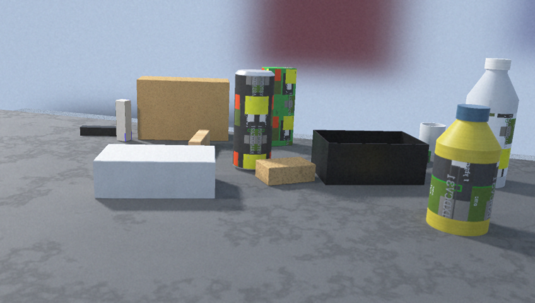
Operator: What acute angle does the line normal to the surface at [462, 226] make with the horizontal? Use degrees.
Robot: 0
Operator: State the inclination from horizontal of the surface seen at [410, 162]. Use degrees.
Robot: 90
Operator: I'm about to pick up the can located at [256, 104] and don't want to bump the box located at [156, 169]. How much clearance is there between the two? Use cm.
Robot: 4.9
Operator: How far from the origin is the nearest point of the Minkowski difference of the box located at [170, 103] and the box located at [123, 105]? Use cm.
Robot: 1.0
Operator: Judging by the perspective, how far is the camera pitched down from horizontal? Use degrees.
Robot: 14
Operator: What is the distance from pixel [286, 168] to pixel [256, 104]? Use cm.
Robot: 9.5
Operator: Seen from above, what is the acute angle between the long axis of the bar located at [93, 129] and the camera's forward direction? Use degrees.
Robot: 83
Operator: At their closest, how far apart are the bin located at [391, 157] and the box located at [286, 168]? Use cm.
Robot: 1.1
